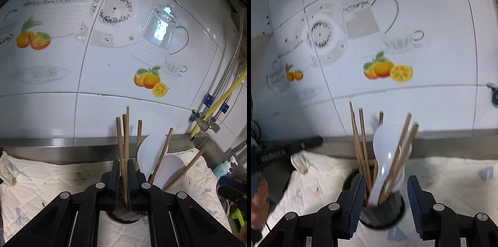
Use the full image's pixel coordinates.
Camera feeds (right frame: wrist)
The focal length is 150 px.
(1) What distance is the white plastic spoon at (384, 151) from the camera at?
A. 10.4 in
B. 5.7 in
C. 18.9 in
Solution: A. 10.4 in
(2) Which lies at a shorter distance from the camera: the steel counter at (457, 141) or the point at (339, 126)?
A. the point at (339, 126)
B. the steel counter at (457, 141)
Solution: B. the steel counter at (457, 141)
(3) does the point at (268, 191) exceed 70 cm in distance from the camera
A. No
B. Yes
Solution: A. No
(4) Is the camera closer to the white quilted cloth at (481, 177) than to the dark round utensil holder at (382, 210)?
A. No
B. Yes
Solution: A. No
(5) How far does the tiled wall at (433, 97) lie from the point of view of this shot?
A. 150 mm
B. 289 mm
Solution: B. 289 mm
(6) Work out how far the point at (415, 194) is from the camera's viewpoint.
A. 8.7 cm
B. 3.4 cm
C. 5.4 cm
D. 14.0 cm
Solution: A. 8.7 cm
